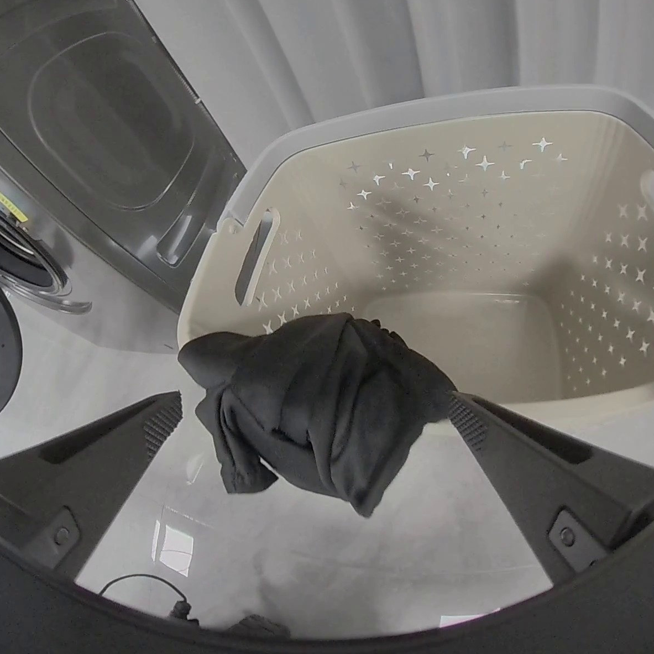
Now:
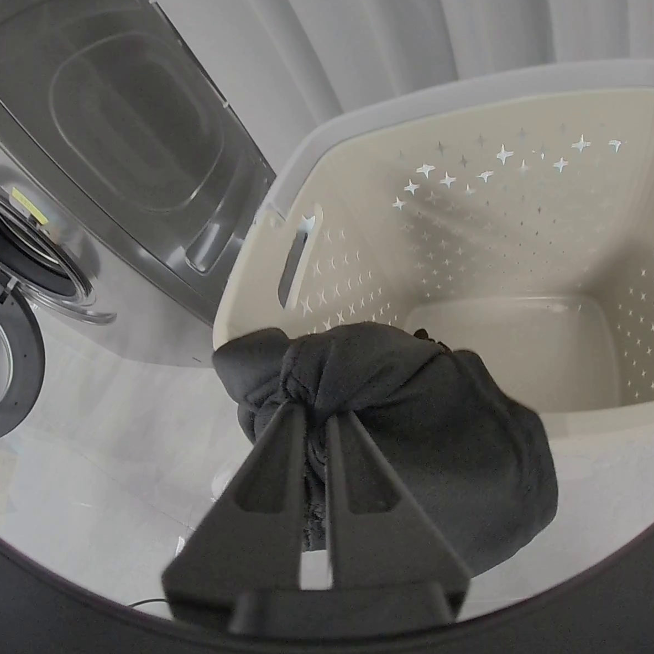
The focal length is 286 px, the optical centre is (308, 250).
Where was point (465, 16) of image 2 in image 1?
[433, 24]
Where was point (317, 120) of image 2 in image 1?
[285, 118]
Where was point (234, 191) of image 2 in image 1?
[203, 186]
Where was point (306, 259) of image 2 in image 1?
[263, 260]
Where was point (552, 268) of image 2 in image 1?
[498, 269]
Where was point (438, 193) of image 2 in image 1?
[389, 199]
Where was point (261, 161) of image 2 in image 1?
[232, 155]
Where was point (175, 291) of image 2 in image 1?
[146, 283]
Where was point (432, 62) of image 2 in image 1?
[397, 65]
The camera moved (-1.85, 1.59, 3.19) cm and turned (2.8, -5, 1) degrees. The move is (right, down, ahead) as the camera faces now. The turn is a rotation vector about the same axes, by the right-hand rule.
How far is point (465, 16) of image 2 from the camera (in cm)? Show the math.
Match in image 1: (433, 24)
Lens distortion: too large to triangulate
Depth by eye ≈ 35.2 cm
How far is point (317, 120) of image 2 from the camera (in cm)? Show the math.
Match in image 1: (285, 118)
Lens distortion: too large to triangulate
Depth by eye ≈ 61.6 cm
